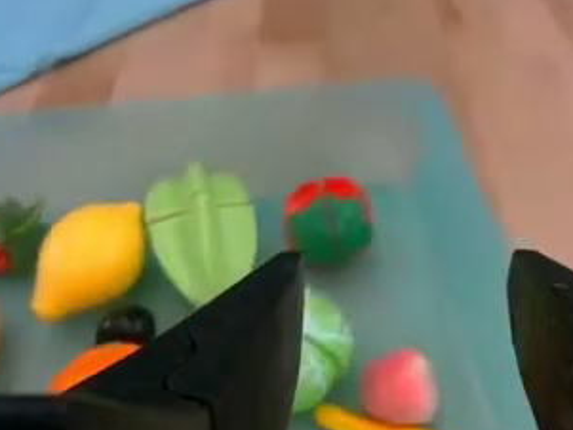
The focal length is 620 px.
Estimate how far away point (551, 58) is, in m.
0.45
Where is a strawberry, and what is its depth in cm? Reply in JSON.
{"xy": [4, 229], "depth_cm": 28.3}
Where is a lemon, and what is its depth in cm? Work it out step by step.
Pixel: (94, 248)
Edge pixels: (87, 204), (87, 309)
Size in the image = 309 - 204 = 105 px
Real size: about 4.7 cm
Distance from the camera = focal length * real size / size in the image = 620 * 4.7 / 105 = 27.8 cm
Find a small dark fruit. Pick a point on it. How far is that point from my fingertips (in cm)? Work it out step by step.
Where the fingertips would meet: at (403, 284), depth: about 11.0 cm
Small dark fruit: at (126, 324), depth: about 25.7 cm
Forward = object depth - fingertip depth = 25.7 - 11.0 = 14.7 cm
Right of the fingertips: about -10.2 cm
Down from the fingertips: about 4.3 cm
Total distance = sqrt(forward^2 + right^2 + down^2) = sqrt(14.7^2 + (-10.2)^2 + 4.3^2) = 18.4 cm
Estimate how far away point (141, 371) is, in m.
0.06
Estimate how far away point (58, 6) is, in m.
0.47
